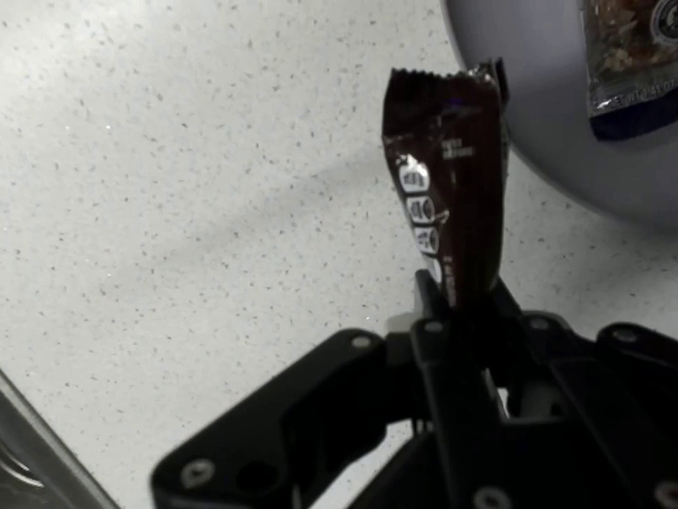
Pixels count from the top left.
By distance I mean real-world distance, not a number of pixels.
| dist point <29, 365> to point <595, 96> | 366mm |
| point <581, 267> vs point <87, 345> nearer | point <581, 267> |
| point <3, 369> camera depth | 353mm |
| further back: point <472, 39> or point <239, 163> | point <239, 163> |
| closer one (point <29, 365>, point <595, 96>) | point <595, 96> |
| true distance point <239, 163> to point <472, 39> | 125mm |
| real distance point <3, 369> to point <87, 345> | 70mm |
